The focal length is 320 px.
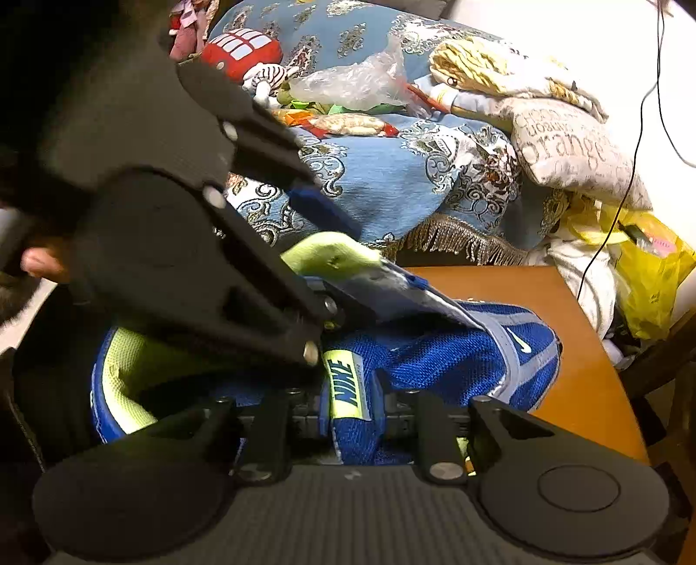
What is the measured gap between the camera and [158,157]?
0.062m

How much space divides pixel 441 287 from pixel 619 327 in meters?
0.623

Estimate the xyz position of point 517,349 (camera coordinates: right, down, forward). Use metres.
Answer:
(0.085, 0.025, 0.150)

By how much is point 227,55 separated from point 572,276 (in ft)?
4.044

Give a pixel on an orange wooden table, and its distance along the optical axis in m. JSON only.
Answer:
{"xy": [544, 296], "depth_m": 0.327}

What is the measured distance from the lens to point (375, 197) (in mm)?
310

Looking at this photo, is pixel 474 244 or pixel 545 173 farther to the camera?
pixel 474 244

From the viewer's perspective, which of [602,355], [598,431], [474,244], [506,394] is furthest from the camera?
[474,244]

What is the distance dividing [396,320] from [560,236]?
62.6 centimetres

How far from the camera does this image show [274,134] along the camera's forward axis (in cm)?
11.4

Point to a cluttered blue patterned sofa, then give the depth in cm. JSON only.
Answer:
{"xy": [392, 174], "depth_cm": 31.7}

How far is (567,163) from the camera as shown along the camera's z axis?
1.235 ft

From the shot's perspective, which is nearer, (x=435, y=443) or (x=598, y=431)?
(x=435, y=443)

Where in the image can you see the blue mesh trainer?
(457, 357)

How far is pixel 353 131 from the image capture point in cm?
34.3

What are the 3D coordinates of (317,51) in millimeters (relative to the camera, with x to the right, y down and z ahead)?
(-106, -768, 781)

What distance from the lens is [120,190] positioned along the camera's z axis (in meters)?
0.051

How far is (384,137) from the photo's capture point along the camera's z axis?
0.355 metres

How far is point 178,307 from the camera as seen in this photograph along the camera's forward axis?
0.189 feet

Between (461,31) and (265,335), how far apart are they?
899 mm
